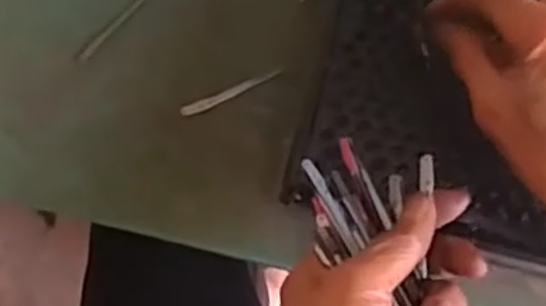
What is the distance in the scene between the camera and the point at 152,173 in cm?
48.4

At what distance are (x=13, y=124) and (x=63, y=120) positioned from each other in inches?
1.22

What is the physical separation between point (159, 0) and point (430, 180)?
0.23 m

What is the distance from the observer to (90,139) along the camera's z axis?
1.591ft

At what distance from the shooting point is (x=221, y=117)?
0.49 metres

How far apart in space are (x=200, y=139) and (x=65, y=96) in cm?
8.9

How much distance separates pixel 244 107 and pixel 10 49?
155 mm

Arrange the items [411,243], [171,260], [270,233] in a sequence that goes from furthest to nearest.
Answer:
[171,260]
[270,233]
[411,243]

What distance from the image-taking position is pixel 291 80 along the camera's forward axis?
496mm

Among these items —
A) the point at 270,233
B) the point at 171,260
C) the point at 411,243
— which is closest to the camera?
the point at 411,243

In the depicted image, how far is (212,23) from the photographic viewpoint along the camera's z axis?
20.26 inches

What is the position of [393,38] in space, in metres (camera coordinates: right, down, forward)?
(0.065, -0.062, 0.435)

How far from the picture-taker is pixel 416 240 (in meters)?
0.35

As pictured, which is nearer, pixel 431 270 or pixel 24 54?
pixel 431 270

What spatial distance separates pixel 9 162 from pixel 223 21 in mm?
162

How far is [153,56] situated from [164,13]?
0.03m

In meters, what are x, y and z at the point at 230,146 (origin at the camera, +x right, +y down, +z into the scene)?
(-0.026, -0.004, 0.490)

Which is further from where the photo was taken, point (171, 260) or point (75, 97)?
point (171, 260)

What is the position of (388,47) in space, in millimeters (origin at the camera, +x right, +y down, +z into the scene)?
(62, -57, 435)

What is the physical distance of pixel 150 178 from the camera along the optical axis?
483 millimetres

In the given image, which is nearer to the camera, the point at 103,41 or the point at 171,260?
the point at 103,41

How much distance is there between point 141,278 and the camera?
565 millimetres

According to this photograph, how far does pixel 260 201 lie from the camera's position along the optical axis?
479 mm
